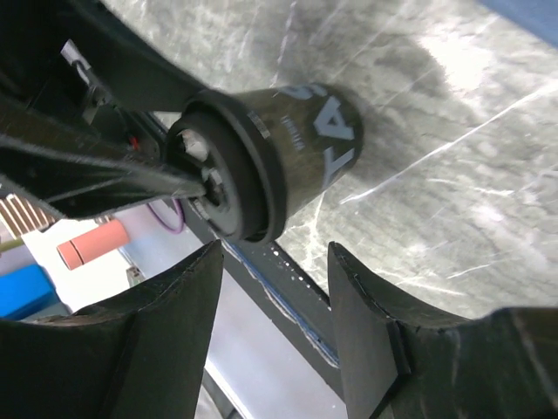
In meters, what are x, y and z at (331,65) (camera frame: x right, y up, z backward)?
(0.030, 0.094, -0.226)

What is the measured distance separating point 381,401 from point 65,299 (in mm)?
2623

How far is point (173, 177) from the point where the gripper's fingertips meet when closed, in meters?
0.07

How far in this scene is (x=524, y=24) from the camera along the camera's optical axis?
14.5cm

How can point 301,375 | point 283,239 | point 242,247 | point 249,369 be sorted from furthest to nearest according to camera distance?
point 249,369
point 301,375
point 242,247
point 283,239

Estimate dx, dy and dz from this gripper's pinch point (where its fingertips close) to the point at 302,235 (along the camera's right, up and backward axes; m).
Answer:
(0.022, -0.008, -0.176)

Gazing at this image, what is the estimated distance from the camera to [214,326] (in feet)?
2.02

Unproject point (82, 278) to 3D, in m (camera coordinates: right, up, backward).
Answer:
(-0.964, -0.334, -1.612)

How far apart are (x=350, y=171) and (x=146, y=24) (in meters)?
0.28

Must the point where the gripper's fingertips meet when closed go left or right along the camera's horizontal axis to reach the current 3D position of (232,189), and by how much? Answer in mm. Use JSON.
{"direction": "left", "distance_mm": 19}

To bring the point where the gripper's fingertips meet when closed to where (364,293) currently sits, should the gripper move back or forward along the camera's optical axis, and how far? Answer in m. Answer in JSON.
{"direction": "back", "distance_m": 0.061}

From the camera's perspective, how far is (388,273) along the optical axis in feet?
0.88

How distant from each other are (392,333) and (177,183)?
0.15m

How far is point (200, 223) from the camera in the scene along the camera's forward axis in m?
0.46

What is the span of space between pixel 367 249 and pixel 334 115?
0.12 meters

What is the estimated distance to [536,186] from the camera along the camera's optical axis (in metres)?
0.17

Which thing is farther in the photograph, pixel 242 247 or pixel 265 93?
pixel 242 247

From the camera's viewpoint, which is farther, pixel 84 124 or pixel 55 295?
pixel 55 295

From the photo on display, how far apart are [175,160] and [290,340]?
309mm

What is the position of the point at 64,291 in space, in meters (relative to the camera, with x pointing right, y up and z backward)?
(-1.413, -0.534, -2.172)

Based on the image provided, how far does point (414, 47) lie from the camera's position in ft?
0.61

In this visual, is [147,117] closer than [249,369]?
Yes

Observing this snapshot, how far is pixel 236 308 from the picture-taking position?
50.5 cm

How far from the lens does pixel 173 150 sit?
0.19m

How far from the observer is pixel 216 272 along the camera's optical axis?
138 millimetres

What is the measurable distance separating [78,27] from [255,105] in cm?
9.8

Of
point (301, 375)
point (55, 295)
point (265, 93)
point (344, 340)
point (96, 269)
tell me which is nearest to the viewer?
point (344, 340)
